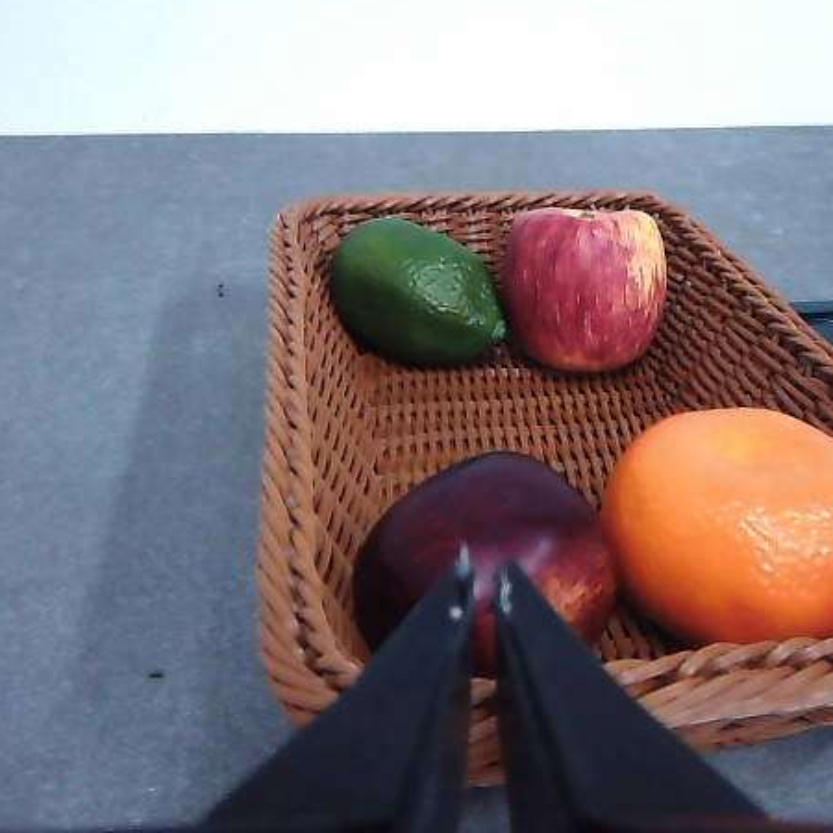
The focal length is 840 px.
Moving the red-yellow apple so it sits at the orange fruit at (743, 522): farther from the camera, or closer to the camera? Closer.
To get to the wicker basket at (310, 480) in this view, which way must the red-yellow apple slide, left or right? Left.
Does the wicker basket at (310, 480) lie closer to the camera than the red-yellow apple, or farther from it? Closer.
